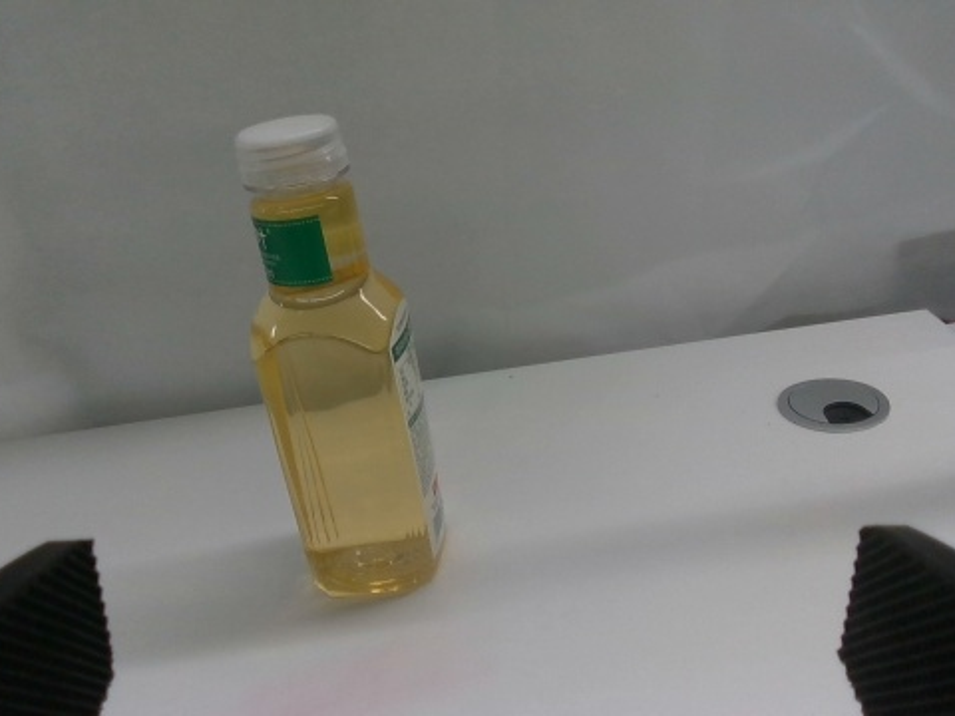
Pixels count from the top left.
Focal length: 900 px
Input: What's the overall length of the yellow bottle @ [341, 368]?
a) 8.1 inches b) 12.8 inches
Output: a) 8.1 inches
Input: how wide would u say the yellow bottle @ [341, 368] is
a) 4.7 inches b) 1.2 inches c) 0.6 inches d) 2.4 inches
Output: d) 2.4 inches
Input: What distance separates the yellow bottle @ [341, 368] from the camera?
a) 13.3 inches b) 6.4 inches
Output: a) 13.3 inches
